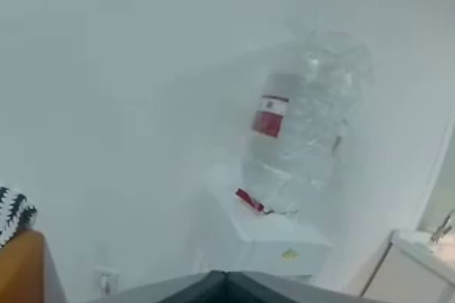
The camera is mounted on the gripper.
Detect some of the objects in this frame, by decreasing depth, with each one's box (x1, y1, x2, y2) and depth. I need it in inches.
1. white wall socket: [94, 267, 119, 297]; 30.2 in
2. white rectangular object: [193, 190, 331, 279]; 22.2 in
3. clear plastic water bottle: [242, 33, 372, 215]; 21.4 in

